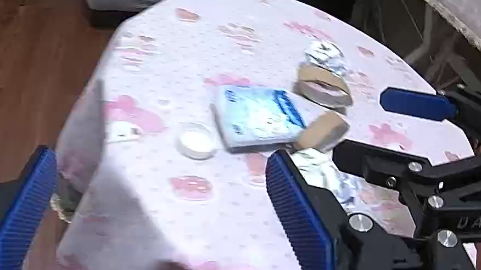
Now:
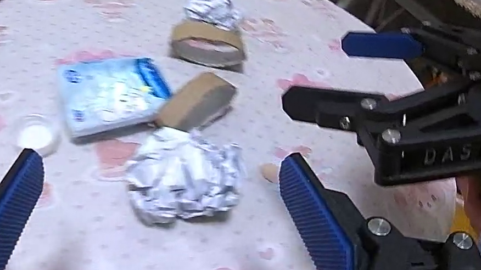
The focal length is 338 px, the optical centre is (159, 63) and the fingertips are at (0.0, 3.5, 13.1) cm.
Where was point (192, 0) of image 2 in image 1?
[313, 47]
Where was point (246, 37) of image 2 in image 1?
[348, 85]
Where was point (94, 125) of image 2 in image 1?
[250, 139]
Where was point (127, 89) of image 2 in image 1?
[271, 114]
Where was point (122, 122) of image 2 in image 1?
[270, 140]
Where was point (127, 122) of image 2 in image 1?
[273, 140]
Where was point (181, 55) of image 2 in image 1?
[303, 93]
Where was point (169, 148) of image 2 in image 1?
[316, 164]
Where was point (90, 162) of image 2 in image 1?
[241, 168]
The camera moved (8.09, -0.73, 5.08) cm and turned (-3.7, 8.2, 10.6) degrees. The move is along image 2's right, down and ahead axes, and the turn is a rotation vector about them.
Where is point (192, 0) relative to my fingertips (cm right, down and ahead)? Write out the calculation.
Match in image 1: (313, 47)
Lens distortion: too large to triangulate
Depth by eye: about 31.5 cm
Right of the camera = (x - centre x) * depth / focal length = (192 - 159) * 31.5 / 338 = 3.1 cm
Down from the camera = (y - centre y) * depth / focal length = (0 - 63) * 31.5 / 338 = -5.9 cm
From the fingertips = (right, down, depth) - fingertips = (3.1, -5.9, 31.5) - (0.0, 3.5, 13.1) = (3.1, -9.4, 18.4) cm
Is that point where the fingertips would close? no
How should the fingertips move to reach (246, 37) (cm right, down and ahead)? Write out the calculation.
Match in image 1: (348, 85)
Lens distortion: too large to triangulate
Depth by eye: about 33.3 cm
Right of the camera: about 8.8 cm
Down from the camera: about -2.7 cm
From the fingertips = (right, down, depth) - fingertips = (8.8, -2.7, 33.3) - (0.0, 3.5, 13.1) = (8.8, -6.2, 20.2) cm
Is that point where the fingertips would close? no
